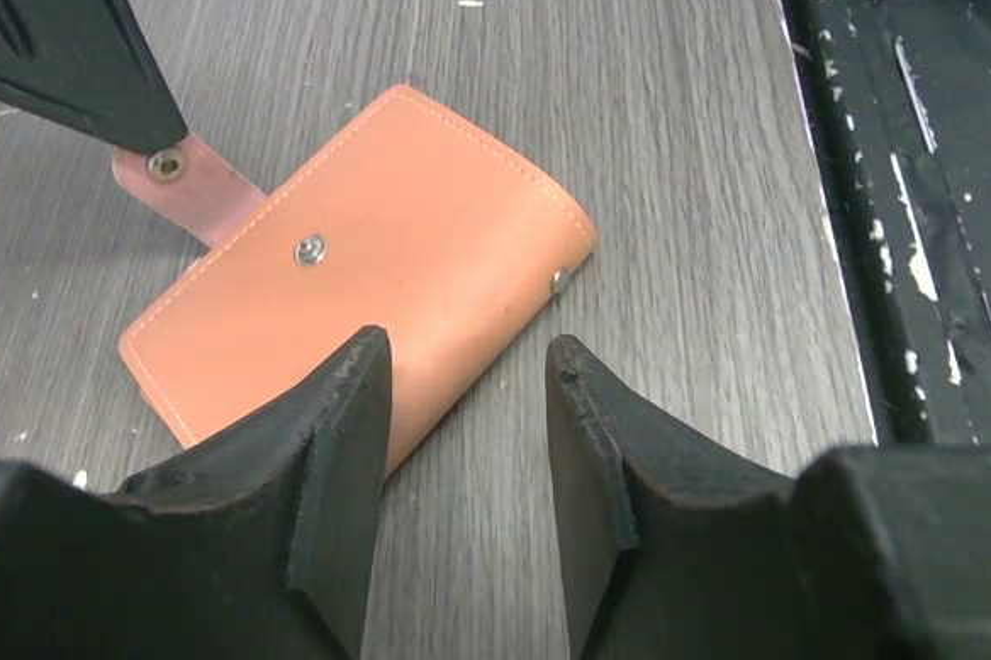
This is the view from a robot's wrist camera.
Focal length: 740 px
Question: right of the claw: the wallet at x=418, y=236?
Answer: No

Question: Tell me the along-axis distance from the gripper's tips to the wallet at x=418, y=236.
Answer: 0.037 m

